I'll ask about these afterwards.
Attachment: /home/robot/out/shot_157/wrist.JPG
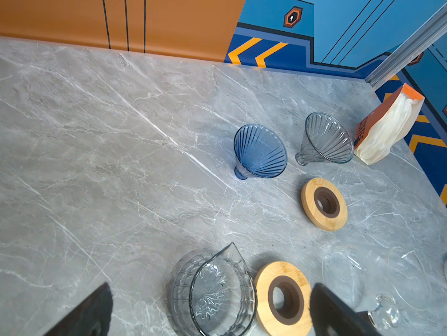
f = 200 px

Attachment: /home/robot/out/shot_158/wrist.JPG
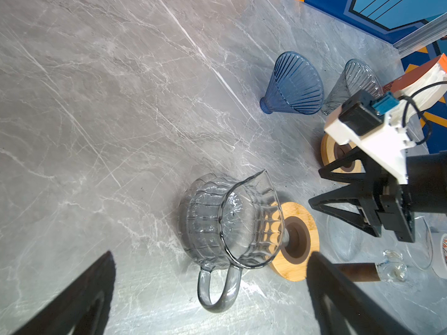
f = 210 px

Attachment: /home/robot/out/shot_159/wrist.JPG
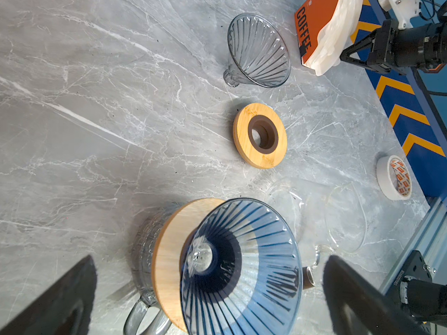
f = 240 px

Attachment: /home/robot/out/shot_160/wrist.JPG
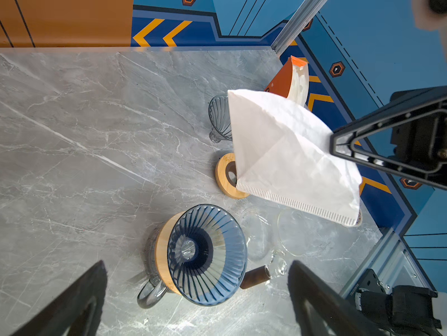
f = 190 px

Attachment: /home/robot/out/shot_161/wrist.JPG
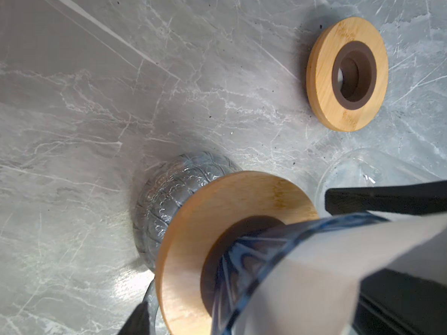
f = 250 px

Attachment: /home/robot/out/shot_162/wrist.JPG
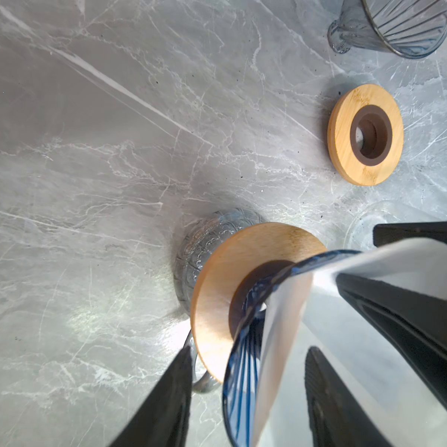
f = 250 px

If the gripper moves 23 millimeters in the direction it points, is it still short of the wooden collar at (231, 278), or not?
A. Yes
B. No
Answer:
A. Yes
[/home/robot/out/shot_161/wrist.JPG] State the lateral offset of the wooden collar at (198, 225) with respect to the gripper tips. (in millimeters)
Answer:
3 millimeters left
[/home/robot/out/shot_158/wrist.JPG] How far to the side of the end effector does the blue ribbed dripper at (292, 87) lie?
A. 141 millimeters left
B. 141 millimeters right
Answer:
B. 141 millimeters right
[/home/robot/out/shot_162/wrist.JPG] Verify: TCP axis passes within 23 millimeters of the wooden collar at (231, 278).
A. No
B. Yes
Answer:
B. Yes
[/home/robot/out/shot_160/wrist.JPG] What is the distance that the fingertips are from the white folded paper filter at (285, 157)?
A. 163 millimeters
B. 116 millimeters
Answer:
B. 116 millimeters
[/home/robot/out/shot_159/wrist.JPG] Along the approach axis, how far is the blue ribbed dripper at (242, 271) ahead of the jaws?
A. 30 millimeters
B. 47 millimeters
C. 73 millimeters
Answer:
C. 73 millimeters
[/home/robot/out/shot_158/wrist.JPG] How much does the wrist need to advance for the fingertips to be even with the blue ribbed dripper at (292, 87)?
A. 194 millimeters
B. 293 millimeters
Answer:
B. 293 millimeters
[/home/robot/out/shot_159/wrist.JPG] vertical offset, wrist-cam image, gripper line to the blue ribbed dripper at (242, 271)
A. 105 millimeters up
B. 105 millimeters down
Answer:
B. 105 millimeters down
